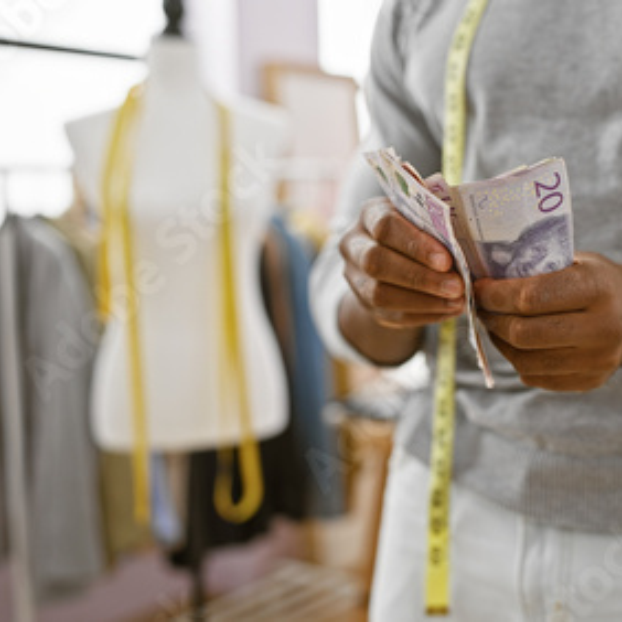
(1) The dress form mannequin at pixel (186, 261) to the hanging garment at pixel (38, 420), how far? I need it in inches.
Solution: Roughly 22.5 in.
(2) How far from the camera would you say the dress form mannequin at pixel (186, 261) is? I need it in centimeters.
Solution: Roughly 240.2 cm.
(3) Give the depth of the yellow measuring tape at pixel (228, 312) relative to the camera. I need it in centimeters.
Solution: Roughly 240.2 cm.
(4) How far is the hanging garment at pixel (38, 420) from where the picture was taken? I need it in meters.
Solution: Roughly 2.754 m.
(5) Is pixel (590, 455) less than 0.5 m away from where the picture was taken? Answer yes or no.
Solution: No.
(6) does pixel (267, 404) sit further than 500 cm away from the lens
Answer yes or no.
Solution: No.
